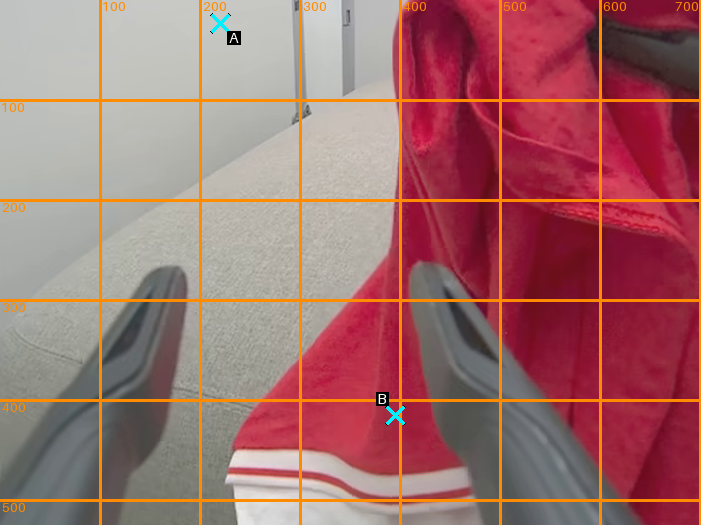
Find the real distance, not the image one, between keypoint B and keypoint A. Looks like 109.2 centimeters.
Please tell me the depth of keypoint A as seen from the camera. Close to 115.1 centimeters.
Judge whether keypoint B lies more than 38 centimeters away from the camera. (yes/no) no
